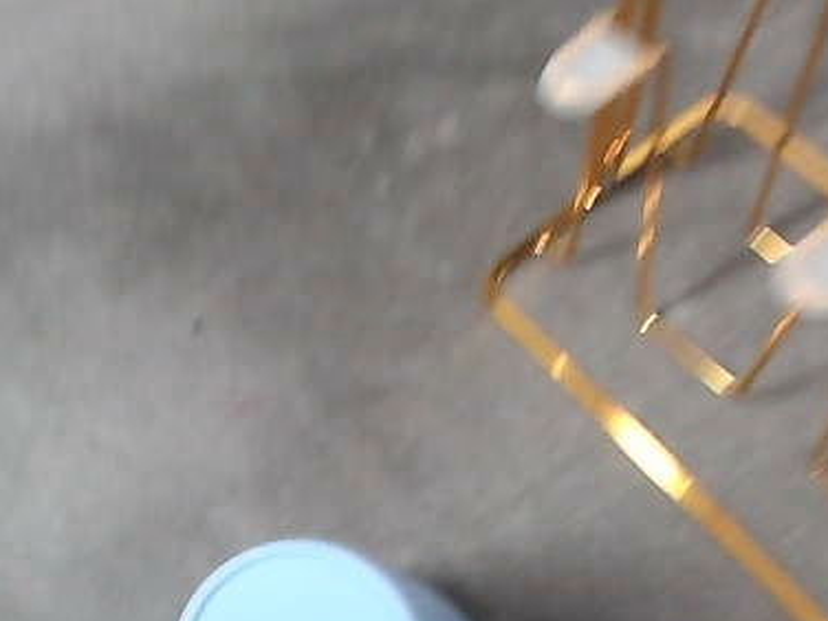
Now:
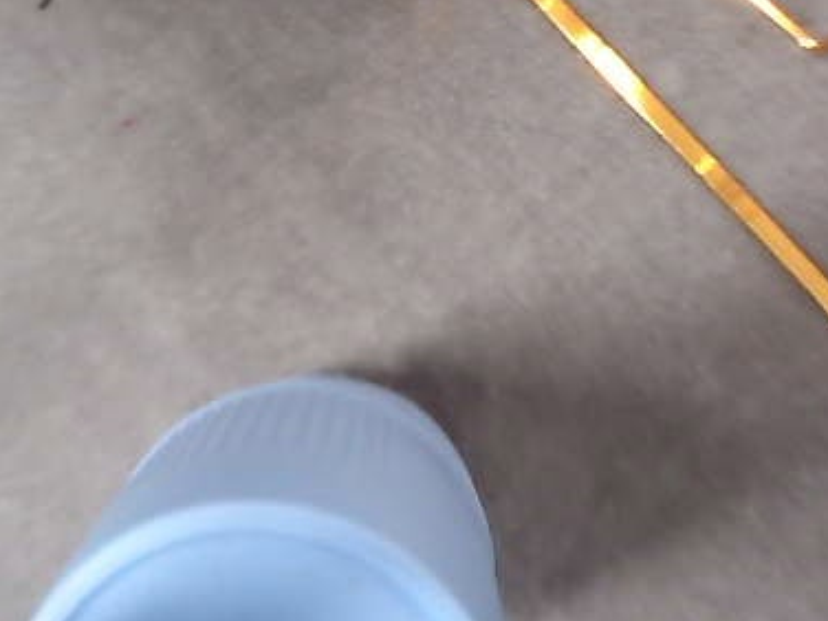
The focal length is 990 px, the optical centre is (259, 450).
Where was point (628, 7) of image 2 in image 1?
[601, 359]
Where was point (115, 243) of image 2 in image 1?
[223, 486]
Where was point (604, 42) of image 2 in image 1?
[583, 380]
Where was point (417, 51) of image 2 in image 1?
[453, 376]
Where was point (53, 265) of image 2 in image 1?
[175, 498]
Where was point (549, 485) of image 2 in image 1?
out of view
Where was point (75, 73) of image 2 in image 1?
[212, 372]
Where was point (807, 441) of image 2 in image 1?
out of view
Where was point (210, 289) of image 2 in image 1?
[289, 524]
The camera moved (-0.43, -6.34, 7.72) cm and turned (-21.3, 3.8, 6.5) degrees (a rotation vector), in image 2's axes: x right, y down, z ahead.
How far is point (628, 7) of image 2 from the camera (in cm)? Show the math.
Same point in image 1: (601, 359)
Lens distortion: small
Corrected for the turn = (601, 359) rotated by (21.3, -3.8, -6.5) degrees = (529, -78)
Shift in x = 529 - 628 = -99 px
Pixels from centre = 529 - 259 = 270 px
Depth = (focal length * move right - pixels from centre * move ahead) / shift = (990 * (-0.43) - 270 * 7.72) / (-99) = (-425.7 - 2084.4) / (-99) = -2510.1 / (-99) = 25.4 cm
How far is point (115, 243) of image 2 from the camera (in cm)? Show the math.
Same point in image 1: (223, 486)
Lens distortion: small
Corrected for the turn = (223, 486) rotated by (21.3, -3.8, -6.5) degrees = (135, 113)
Shift in y = 113 - 243 = -130 px
Pixels from centre = 113 - 450 = -337 px
Depth = (focal length * move down - pixels from centre * move ahead) / shift = (990 * (-6.34) - (-337) * 7.72) / (-130) = (-6276.6 - (-2601.64)) / (-130) = -3674.96 / (-130) = 28.3 cm
